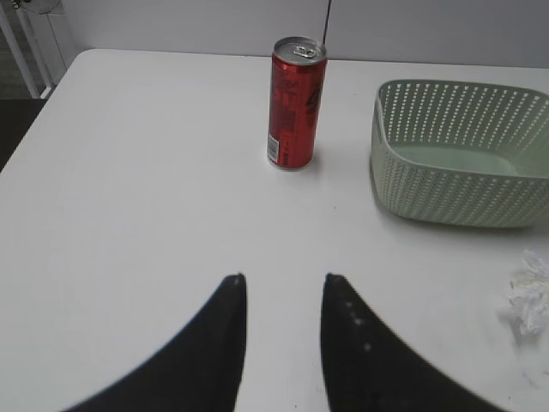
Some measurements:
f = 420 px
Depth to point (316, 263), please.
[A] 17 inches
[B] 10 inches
A
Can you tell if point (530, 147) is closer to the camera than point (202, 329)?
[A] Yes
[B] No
B
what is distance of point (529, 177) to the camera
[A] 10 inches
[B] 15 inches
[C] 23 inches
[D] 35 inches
B
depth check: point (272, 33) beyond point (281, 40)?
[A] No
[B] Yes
B
